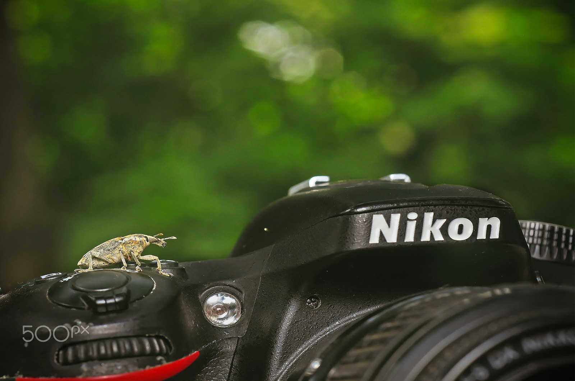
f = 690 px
* **camera range to the shutter button located at (100, 290):** 124 mm
* **the weevil located at (122, 253) long side:** 21 mm
* **the weevil located at (122, 253) breadth:** 7 mm
